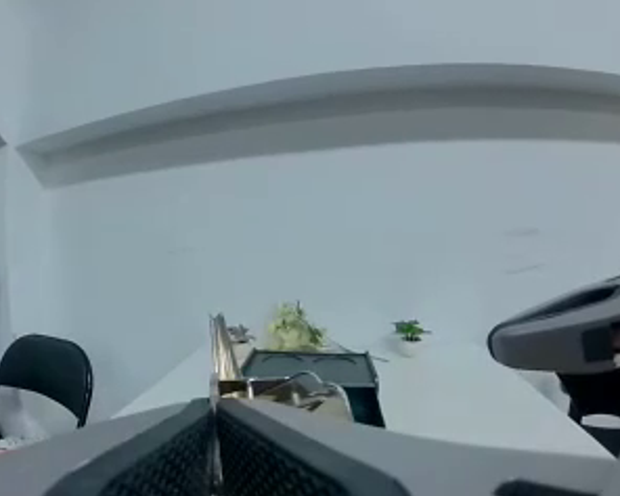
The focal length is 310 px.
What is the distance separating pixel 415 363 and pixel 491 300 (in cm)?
30.5

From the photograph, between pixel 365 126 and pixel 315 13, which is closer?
pixel 315 13

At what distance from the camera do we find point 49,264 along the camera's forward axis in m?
0.93

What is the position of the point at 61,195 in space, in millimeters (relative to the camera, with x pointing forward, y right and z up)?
(929, -917, 200)

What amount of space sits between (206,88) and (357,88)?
0.41 metres

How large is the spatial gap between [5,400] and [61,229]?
2.392 feet

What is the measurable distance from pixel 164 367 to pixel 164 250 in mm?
400

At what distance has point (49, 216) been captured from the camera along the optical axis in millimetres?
932

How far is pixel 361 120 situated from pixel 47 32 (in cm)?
118.8

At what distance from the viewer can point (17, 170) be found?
2.611ft

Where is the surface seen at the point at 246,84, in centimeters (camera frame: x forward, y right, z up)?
(74.2, -14.4, 42.0)

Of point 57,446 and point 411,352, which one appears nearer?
point 57,446

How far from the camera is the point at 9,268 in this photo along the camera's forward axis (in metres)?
0.76

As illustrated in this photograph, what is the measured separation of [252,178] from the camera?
90.2cm

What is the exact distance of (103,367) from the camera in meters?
0.95

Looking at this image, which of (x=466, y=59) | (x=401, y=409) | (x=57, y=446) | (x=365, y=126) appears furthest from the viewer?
(x=365, y=126)

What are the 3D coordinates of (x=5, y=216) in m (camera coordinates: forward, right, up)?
(0.754, -1.035, 0.106)

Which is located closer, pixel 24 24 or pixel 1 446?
pixel 1 446

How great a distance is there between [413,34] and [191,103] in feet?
2.01

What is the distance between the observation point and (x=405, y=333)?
2.750ft

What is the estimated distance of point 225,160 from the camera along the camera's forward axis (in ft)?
2.96

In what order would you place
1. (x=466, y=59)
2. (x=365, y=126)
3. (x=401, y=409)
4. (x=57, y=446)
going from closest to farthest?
(x=57, y=446) → (x=401, y=409) → (x=466, y=59) → (x=365, y=126)

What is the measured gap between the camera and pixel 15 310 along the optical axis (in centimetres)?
77.7
